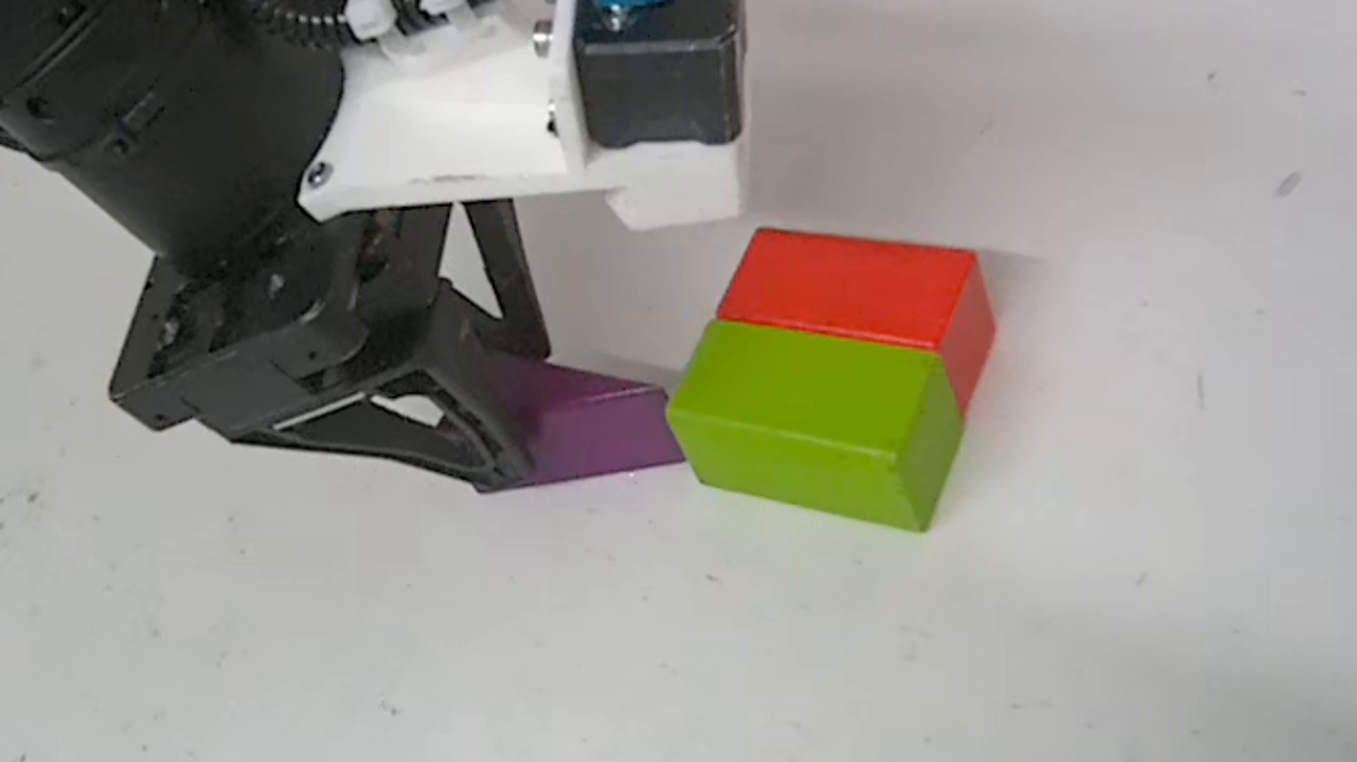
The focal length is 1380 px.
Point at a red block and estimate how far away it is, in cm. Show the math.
Location: (900, 293)
Edge pixels: (749, 248), (989, 340)
Apparent size = √((989 - 749)² + (340 - 248)²) = 257 px
Real size ≈ 6.2 cm
Depth = focal length × real size / apparent size = 1380 × 6.2 / 257 = 33.3 cm
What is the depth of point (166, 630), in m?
0.397
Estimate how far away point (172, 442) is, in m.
0.447
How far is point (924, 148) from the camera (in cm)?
39.5
